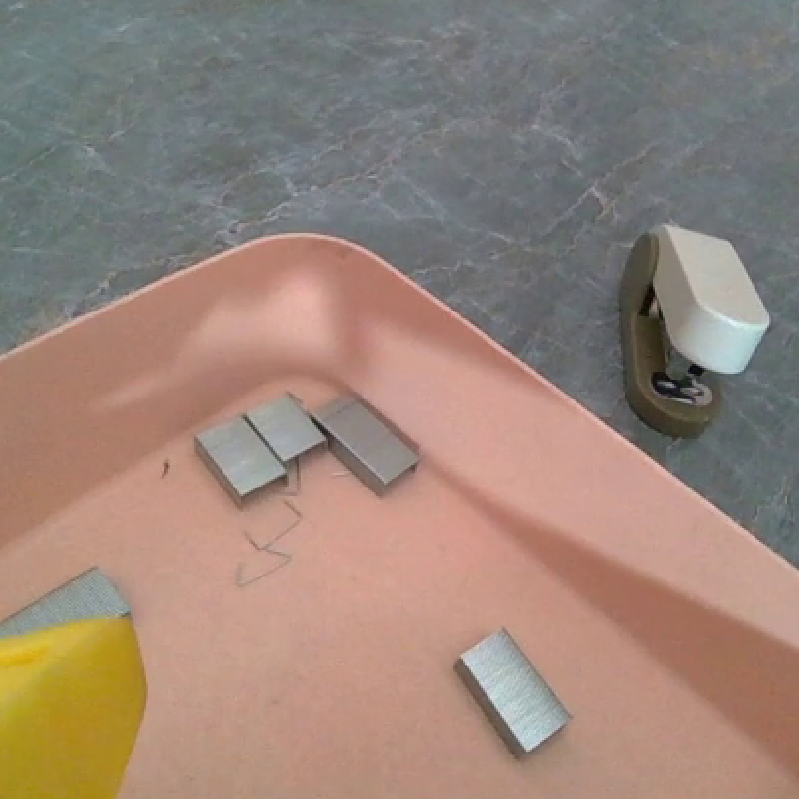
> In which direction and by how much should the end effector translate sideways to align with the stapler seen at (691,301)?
0.055 m right
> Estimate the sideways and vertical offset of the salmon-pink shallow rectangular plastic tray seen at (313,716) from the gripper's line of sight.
0.032 m left / 0.054 m down
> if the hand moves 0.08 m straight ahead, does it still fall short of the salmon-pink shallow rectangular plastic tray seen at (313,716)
no
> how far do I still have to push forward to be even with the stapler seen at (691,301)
around 0.122 m
